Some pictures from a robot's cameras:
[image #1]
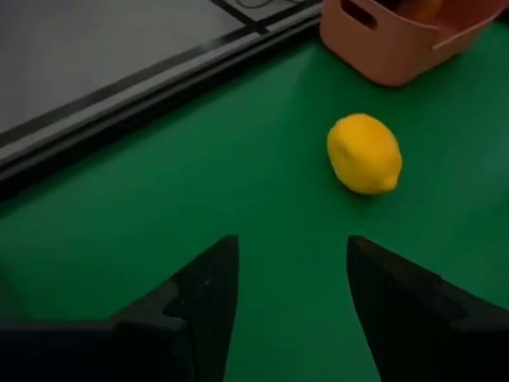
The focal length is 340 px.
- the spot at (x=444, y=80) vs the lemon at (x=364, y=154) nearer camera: lemon at (x=364, y=154)
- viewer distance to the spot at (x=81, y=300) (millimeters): 225
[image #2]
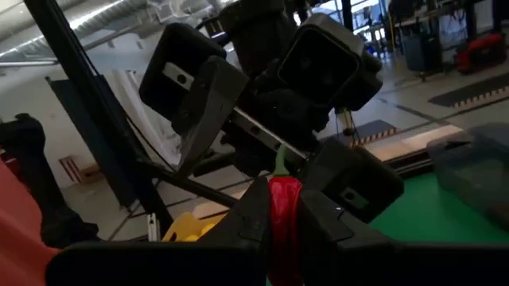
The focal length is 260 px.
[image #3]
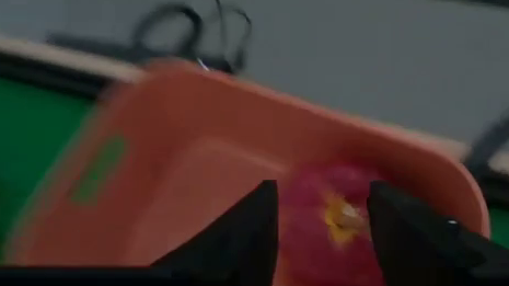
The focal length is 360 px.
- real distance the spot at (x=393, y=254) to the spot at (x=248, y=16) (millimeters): 1418
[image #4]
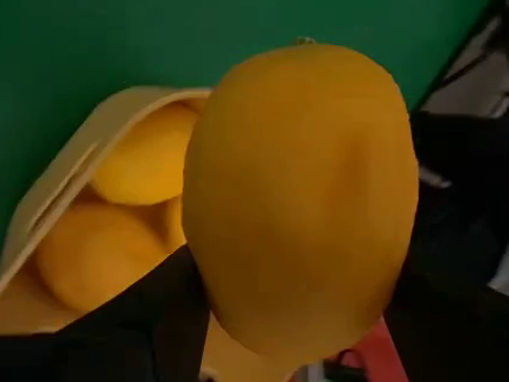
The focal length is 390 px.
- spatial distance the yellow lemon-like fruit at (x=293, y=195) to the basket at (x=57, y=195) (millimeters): 121
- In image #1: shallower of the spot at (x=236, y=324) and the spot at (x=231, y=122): spot at (x=236, y=324)
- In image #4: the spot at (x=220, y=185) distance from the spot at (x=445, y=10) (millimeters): 352
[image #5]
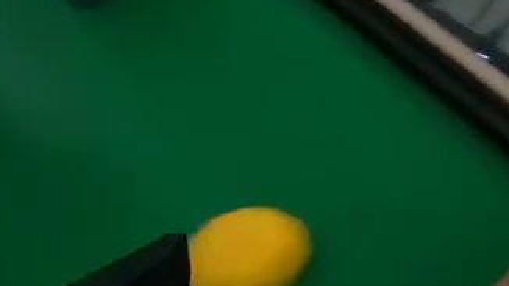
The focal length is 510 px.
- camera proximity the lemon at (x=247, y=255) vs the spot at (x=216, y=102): lemon at (x=247, y=255)
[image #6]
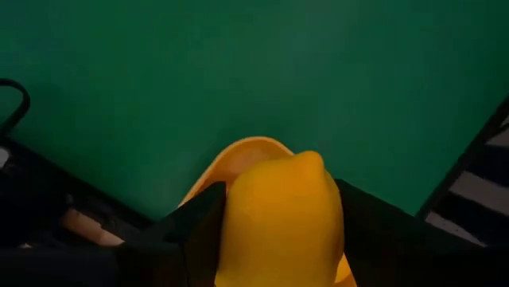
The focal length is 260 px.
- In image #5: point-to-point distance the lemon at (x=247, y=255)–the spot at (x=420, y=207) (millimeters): 108
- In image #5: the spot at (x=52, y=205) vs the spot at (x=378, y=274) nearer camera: spot at (x=378, y=274)
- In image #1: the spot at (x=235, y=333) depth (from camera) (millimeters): 219
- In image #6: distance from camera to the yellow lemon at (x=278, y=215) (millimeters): 82
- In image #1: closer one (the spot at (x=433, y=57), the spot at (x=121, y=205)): spot at (x=121, y=205)
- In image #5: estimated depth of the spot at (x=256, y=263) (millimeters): 255
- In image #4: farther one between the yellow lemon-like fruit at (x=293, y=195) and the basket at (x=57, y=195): basket
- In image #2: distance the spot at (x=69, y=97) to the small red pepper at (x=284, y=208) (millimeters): 3384
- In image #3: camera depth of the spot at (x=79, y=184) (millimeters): 207
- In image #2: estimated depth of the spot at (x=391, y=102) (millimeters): 3342
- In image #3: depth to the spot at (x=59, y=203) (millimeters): 200
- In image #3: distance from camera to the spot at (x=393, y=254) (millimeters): 83
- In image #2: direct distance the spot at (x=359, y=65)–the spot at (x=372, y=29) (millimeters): 5215
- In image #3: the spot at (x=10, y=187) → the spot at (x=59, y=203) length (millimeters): 131
